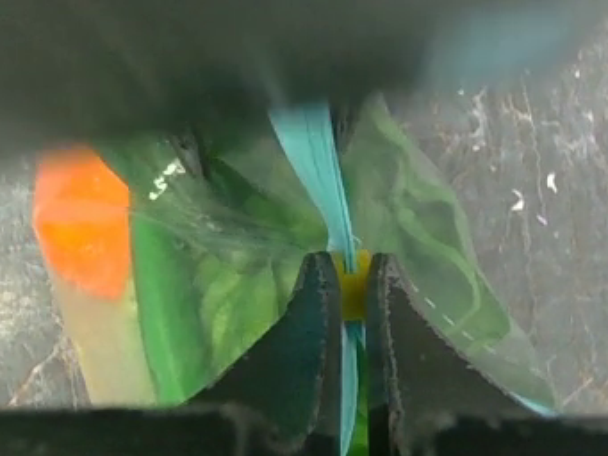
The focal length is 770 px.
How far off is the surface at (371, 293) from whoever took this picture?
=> Roughly 12.0 cm.
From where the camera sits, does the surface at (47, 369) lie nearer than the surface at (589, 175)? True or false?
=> True
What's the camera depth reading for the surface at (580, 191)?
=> Approximately 44.0 cm.
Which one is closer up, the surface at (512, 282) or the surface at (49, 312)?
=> It's the surface at (49, 312).
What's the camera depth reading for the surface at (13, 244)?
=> Around 37.0 cm.
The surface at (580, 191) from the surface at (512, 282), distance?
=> Close to 6.8 cm.
